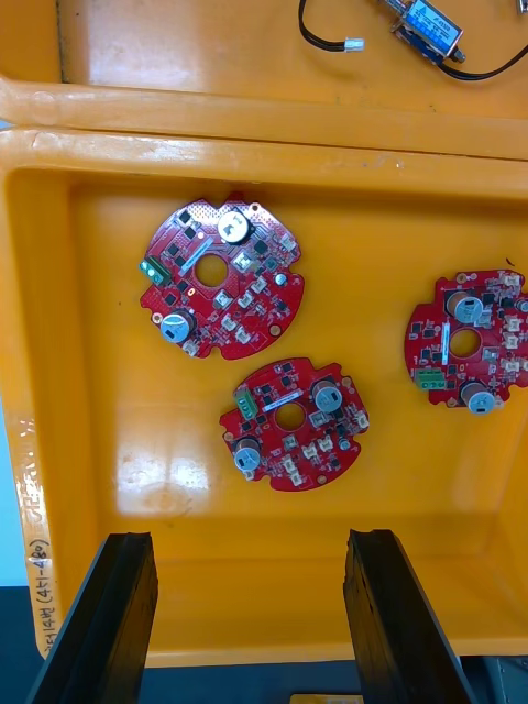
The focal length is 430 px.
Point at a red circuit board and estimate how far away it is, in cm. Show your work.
Position in the image: (501, 355)
Edges: (466, 272), (466, 384)
Apparent size = 384 - 272 = 112 px
Real size ~ 7.3 cm
Depth = focal length * real size / apparent size = 430 * 7.3 / 112 = 28.0 cm
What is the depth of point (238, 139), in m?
0.173
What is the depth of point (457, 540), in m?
0.337
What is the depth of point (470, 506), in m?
0.326
